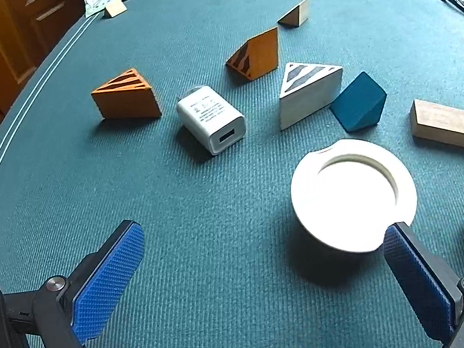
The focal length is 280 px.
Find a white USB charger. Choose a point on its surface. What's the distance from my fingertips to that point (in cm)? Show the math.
Where the fingertips would meet: at (262, 212), depth ~ 13.1 cm
White USB charger: at (212, 120), depth ~ 17.6 cm
Ahead = object depth - fingertip depth = 17.6 - 13.1 = 4.5 cm
Right of the fingertips ~ -3.1 cm
Down from the fingertips ~ -4.7 cm
Straight-line distance = sqrt(ahead**2 + right**2 + down**2) = sqrt(4.5**2 + (-3.1)**2 + (-4.7)**2) = 7.2 cm
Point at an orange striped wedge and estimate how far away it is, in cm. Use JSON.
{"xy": [126, 97], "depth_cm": 19.8}
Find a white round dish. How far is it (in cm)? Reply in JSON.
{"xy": [354, 196], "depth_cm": 13.7}
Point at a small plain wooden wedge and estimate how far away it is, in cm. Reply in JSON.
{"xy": [296, 14], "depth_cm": 28.5}
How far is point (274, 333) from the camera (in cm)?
11.1
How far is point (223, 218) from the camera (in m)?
0.153
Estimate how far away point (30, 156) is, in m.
0.194
